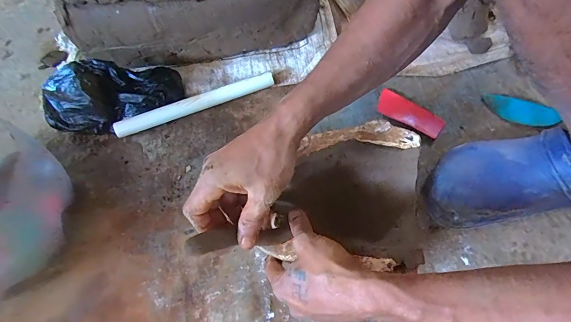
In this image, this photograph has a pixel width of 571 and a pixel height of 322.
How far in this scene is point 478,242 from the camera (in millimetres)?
430

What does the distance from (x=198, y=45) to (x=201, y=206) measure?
1.118ft

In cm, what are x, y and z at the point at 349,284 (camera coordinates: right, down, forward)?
(5.4, 10.5, 27.4)

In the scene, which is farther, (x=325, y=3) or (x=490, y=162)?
(x=325, y=3)

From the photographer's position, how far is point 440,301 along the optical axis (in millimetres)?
245

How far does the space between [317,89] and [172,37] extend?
0.329 m

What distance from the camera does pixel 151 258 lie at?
0.442 meters

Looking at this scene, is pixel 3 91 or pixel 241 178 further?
pixel 3 91

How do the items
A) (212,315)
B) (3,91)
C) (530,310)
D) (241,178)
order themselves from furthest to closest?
1. (3,91)
2. (212,315)
3. (241,178)
4. (530,310)

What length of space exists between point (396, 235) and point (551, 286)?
0.184m

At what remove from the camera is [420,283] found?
0.259 metres

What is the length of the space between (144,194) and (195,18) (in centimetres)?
27.9

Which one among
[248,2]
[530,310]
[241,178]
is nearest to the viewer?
[530,310]

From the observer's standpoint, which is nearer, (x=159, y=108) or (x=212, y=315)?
(x=212, y=315)

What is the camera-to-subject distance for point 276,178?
308 millimetres

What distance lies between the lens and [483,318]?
233 mm

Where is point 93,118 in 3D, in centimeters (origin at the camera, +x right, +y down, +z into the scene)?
(-30.7, -6.8, 51.6)

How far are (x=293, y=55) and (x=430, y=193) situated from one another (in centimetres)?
33.6

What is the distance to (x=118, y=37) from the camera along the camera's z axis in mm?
524

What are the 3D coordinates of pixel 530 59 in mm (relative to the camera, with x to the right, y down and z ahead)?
(183, -76, 242)

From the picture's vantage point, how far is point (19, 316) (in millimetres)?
416

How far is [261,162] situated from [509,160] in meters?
0.318

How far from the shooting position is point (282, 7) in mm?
514
